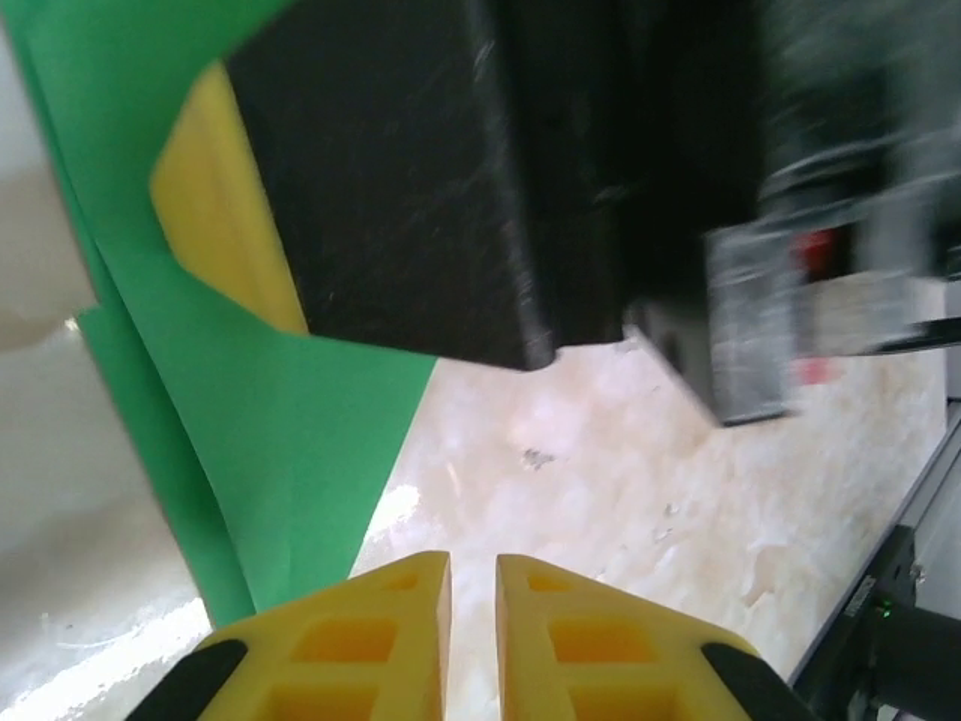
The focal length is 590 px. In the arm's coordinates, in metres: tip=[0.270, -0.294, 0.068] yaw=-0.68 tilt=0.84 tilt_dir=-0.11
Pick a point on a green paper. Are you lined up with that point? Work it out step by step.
Green paper: at (286, 436)
Going straight down, the gripper lands at: (317, 511)
Gap right in the picture ≈ -0.007 m
Gap up in the picture ≈ 0.017 m
Picture right, in the arm's axes = (cos(yaw), sin(yaw)) = (cos(-0.68), sin(-0.68)) = (0.778, -0.629)
Picture up, in the arm's axes = (-sin(yaw), cos(yaw)) = (0.629, 0.778)
Move = gap right × picture right + gap up × picture up = -0.007 × (0.778, -0.629) + 0.017 × (0.629, 0.778) = (0.005, 0.018) m
Goal = tip + move = (0.270, -0.294) + (0.005, 0.018) = (0.275, -0.276) m
Distance to move = √(0.005² + 0.018²) = 0.019 m
Lined up (within 0.02 m)? 0.019 < 0.02, so yes
